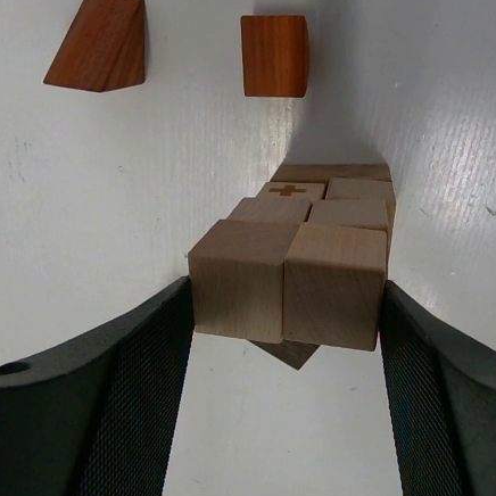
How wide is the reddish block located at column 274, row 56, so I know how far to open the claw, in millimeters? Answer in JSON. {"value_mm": 31}
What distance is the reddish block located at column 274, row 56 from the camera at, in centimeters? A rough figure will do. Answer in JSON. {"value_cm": 21}
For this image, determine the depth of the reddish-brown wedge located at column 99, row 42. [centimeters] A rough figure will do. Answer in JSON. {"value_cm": 21}
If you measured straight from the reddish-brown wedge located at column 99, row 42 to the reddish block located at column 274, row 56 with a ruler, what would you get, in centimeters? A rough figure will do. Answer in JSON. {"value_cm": 8}
